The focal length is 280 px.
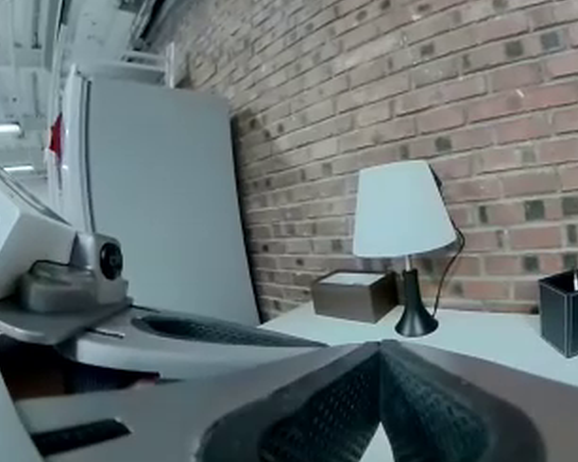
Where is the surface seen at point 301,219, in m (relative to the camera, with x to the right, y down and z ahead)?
(0.039, -0.037, 0.952)

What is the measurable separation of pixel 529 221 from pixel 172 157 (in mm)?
1023

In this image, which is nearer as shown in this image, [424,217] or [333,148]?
[424,217]

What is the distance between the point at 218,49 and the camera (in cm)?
122.4

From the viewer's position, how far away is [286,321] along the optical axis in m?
0.788

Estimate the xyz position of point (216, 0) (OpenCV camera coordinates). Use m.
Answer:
(-0.440, -1.122, 1.221)

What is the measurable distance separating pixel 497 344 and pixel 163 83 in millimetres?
1838

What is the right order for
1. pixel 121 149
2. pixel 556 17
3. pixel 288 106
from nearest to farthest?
pixel 556 17, pixel 121 149, pixel 288 106

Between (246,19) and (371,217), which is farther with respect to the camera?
(246,19)

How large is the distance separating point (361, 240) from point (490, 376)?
1.542ft

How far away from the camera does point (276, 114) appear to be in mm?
965

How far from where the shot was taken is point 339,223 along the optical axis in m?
0.831

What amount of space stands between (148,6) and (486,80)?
215.7cm

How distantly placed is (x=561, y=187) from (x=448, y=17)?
46.9 cm

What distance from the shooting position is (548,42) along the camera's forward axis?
0.332m

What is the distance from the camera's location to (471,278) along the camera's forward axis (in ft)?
1.842

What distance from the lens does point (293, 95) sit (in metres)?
0.888

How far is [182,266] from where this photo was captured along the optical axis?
3.163ft

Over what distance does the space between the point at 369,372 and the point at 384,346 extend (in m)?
0.012

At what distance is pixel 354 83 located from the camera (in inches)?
27.92

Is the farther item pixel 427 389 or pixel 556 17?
pixel 556 17

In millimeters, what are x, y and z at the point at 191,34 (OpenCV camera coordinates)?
(-607, -1061, 1432)

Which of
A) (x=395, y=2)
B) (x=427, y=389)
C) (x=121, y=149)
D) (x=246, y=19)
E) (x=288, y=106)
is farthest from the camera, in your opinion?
(x=246, y=19)
